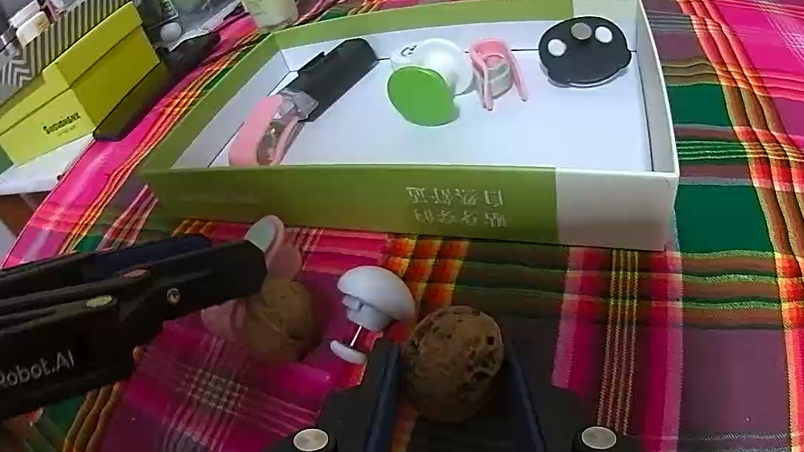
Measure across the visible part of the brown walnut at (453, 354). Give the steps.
Real size ≈ 3.1 cm
Edge pixels: (453, 305), (453, 422)
Size in the image = 422 − 305 = 117 px
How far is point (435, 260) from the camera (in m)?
0.16
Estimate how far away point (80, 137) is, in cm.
38.5
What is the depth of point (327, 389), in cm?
13.8
